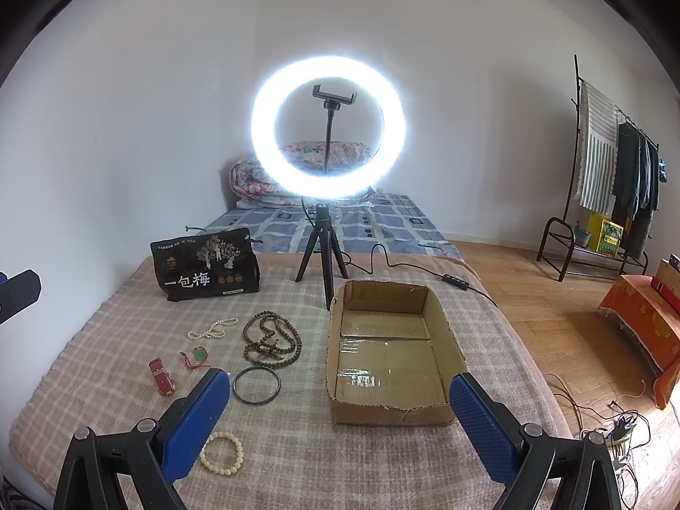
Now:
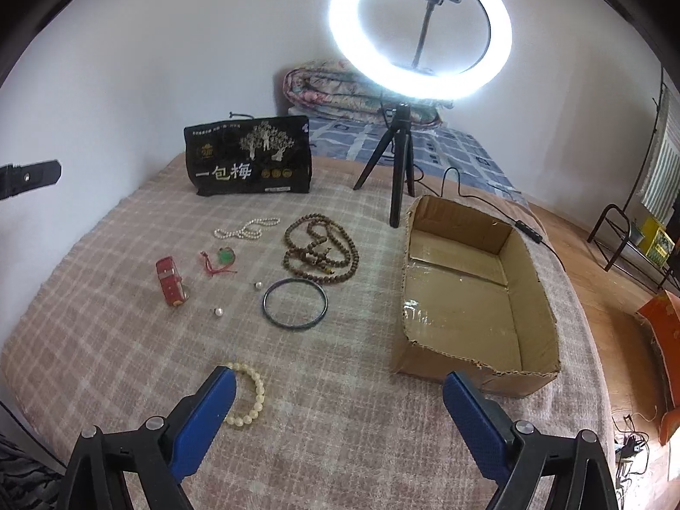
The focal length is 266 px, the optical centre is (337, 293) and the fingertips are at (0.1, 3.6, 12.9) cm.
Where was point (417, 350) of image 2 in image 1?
[339, 405]
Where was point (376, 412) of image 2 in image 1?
[324, 453]
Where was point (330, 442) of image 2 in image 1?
[294, 478]
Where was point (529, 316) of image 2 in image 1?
[445, 360]
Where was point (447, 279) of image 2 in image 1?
[374, 346]
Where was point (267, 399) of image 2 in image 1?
[245, 454]
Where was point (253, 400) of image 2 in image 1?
[235, 455]
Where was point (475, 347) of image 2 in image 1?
[400, 394]
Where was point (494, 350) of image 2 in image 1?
[416, 393]
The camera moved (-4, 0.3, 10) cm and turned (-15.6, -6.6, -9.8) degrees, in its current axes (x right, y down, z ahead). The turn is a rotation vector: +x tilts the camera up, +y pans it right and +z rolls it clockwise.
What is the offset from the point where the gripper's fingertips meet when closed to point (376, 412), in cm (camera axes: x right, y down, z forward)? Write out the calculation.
Same point in image 1: (324, 453)
Lens distortion: too large to triangulate
Estimated depth ≈ 21.5 cm
Right of the camera ≈ 3.5 cm
Down from the camera ≈ 10.4 cm
Offset = (right, down, depth) − fingertips = (3.5, 10.4, 21.5) − (0.1, 3.6, 12.9) = (3.4, 6.8, 8.6) cm
Between the fingers? no
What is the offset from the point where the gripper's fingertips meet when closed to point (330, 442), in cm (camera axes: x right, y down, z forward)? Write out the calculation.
Same point in image 1: (294, 478)
Lens distortion: too large to triangulate
Estimated depth ≈ 19.7 cm
Right of the camera ≈ -0.6 cm
Down from the camera ≈ 12.5 cm
Offset = (right, down, depth) − fingertips = (-0.6, 12.5, 19.7) − (0.1, 3.6, 12.9) = (-0.7, 8.9, 6.8) cm
Between the fingers? no
